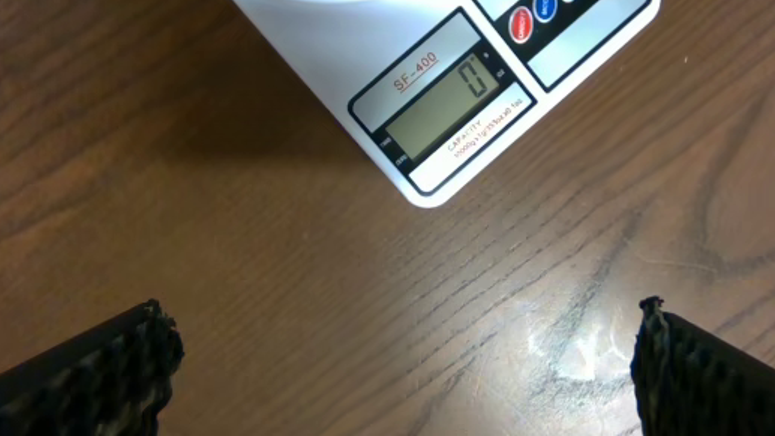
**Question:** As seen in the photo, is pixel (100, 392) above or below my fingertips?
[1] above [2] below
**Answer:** 2

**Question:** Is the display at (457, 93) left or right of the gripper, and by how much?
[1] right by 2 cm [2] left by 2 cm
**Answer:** 1

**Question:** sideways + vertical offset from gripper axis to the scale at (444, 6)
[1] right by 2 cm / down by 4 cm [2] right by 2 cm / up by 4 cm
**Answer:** 2

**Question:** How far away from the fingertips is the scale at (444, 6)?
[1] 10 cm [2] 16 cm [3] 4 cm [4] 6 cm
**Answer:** 2

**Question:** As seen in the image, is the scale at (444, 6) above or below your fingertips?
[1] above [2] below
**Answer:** 1

